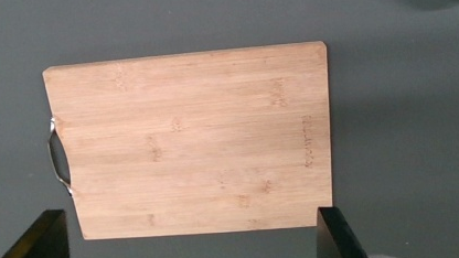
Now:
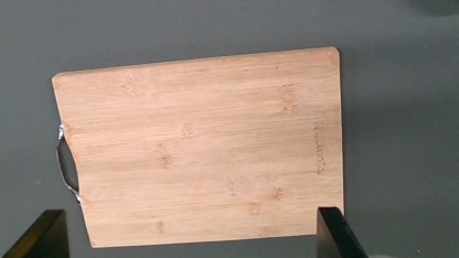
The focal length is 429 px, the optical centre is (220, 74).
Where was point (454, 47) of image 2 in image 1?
[441, 42]
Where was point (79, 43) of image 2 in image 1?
[70, 37]
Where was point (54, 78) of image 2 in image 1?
[45, 72]
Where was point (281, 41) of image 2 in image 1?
[269, 35]
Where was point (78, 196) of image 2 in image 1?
[70, 189]
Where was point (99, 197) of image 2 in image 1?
[91, 190]
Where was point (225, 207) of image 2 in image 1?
[215, 200]
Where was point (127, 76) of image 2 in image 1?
[117, 70]
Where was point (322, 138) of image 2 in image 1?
[310, 131]
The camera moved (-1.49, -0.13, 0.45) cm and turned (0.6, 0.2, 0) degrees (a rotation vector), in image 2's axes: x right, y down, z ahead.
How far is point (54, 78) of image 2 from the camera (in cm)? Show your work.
In image 1: (45, 72)
Lens distortion: small
Corrected for the turn = (45, 72) rotated by (-0.6, -0.2, 0) degrees = (43, 76)
Shift in x = 43 - 54 = -11 px
Pixels from centre = 43 - 220 = -177 px
Depth = (focal length × move right - pixels from centre × move ahead) / shift = (429 × (-1.49) - (-177) × 0.45) / (-11) = (-639.21 - (-79.65)) / (-11) = -559.56 / (-11) = 50.9 cm
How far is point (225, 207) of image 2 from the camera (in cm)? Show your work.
In image 1: (215, 200)
Lens distortion: small
Corrected for the turn = (215, 200) rotated by (-0.6, -0.2, 0) degrees = (213, 205)
Shift in x = 213 - 225 = -12 px
Pixels from centre = 213 - 220 = -7 px
Depth = (focal length × move right - pixels from centre × move ahead) / shift = (429 × (-1.49) - (-7) × 0.45) / (-12) = (-639.21 - (-3.15)) / (-12) = -636.06 / (-12) = 53.0 cm
